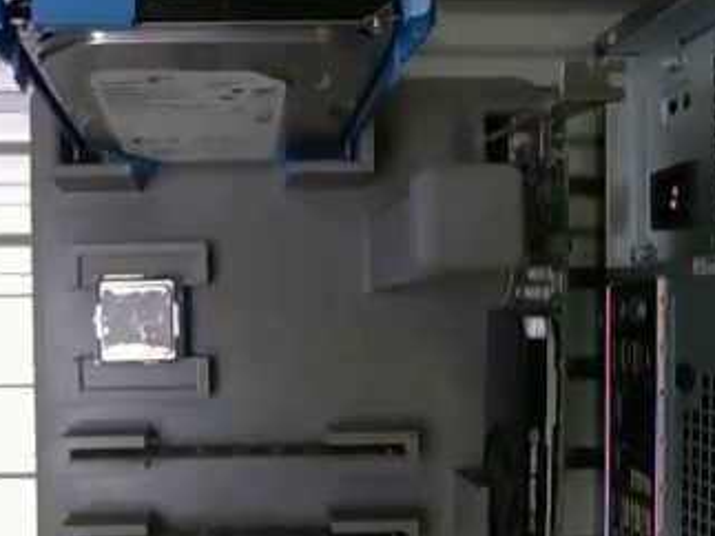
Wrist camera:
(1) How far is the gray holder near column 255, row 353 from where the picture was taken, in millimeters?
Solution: 364
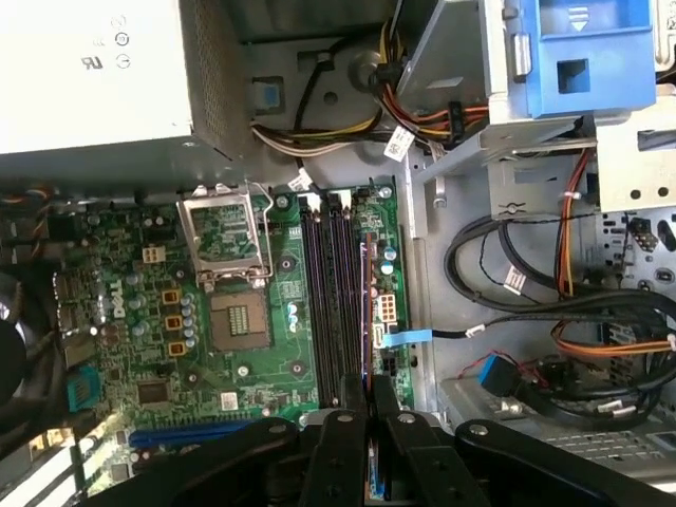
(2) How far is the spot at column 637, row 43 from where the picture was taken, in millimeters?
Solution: 138
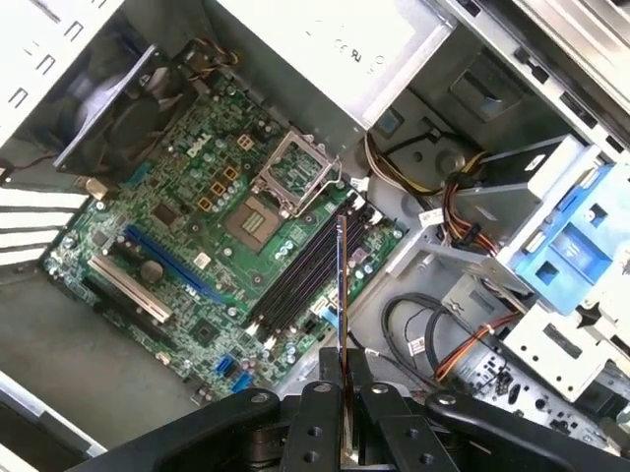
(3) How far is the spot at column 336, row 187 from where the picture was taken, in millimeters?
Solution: 365
